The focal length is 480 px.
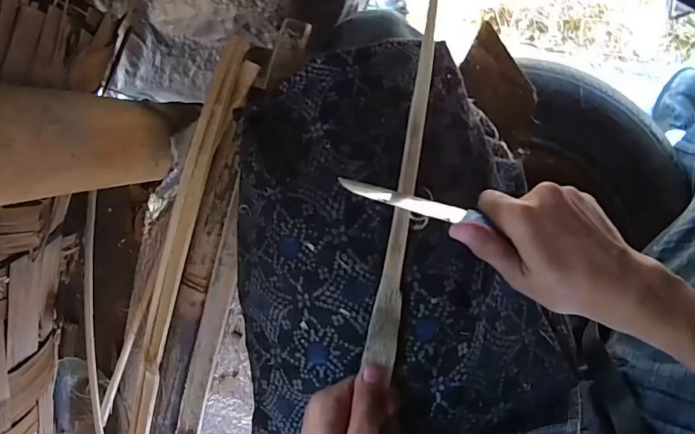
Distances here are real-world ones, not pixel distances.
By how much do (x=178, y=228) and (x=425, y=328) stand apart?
0.282 m

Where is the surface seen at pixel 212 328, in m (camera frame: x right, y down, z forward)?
(-0.146, 0.122, 0.495)

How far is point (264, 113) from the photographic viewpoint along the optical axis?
1.254 ft

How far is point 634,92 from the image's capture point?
2.977ft

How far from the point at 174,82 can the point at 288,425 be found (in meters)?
0.582

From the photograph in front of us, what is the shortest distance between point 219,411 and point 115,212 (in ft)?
0.896

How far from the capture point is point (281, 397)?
0.359 meters

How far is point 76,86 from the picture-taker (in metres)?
0.394

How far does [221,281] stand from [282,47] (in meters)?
0.246

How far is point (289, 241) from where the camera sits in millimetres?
357

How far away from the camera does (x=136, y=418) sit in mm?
535

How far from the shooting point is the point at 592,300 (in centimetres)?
27.6

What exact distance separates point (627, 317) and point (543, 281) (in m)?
0.063

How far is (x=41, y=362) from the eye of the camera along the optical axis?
1.423 feet

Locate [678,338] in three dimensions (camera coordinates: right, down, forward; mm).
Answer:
(209, 82, 246)

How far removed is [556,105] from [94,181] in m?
0.574

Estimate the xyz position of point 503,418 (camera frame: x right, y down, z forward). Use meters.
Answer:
(0.112, 0.149, 0.316)

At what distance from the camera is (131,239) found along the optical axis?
553 mm
